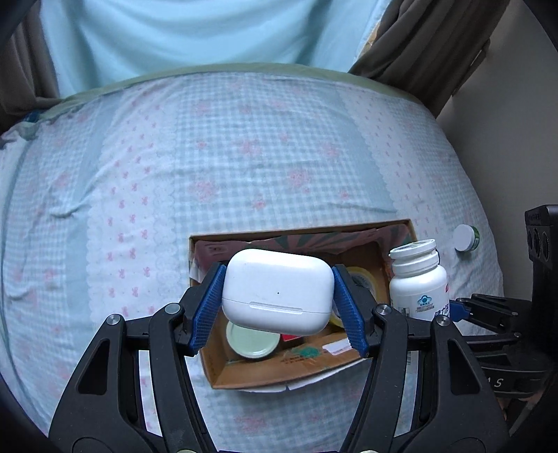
Now find how far the bed at (x=244, y=156) is from point (x=134, y=166). I need it in meters. Round it. Digits only. Answer: 0.21
When you look at this photo, can you tell me which of the two, the bed at (x=244, y=156) or the round pale-green lid at (x=252, y=339), is positioned farther away from the camera that took it? Answer: bed
From this vantage point, how far off is point (x=314, y=315)? I need it in meters. Round it. Digits only. Answer: 0.09
Can you tell how far the open cardboard box at (x=279, y=377) is from the camera? I need it in meters. Round it. Digits only. Answer: 0.18
Compared with the white earbud charging case at (x=277, y=291), is point (x=311, y=96) closer to the camera? Return a boolean. Answer: False
Estimate the extra distance from the camera to point (x=166, y=59) compared with point (x=267, y=136). I need it in meters. Round it. Digits only. Answer: 0.16
Determine the additional camera distance of point (x=134, y=166) over point (x=315, y=228). I need it in meters. Round it. Digits only. Answer: 0.08
At what distance from the camera does point (x=129, y=228) appear? I need it in meters. Round it. Digits only. Answer: 0.29
